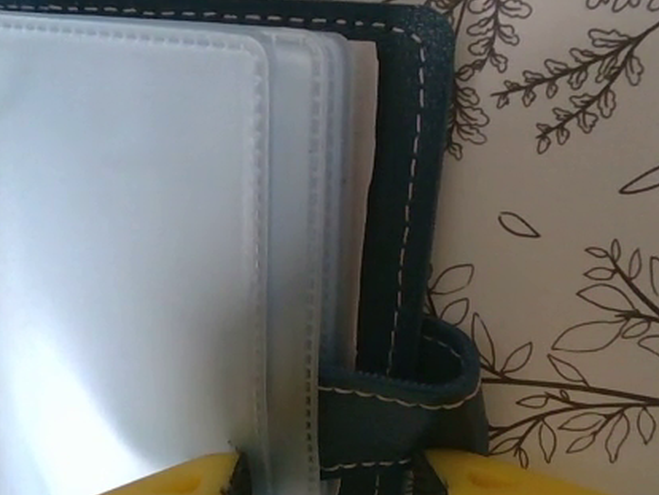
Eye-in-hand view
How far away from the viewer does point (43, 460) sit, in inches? 4.4 in
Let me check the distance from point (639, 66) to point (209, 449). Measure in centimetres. 8.1 cm
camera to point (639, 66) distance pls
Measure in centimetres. 7.4 cm
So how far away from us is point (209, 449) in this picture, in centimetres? 9.7 cm
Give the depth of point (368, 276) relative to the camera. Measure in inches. 3.5 in
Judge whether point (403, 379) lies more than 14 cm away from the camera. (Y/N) N
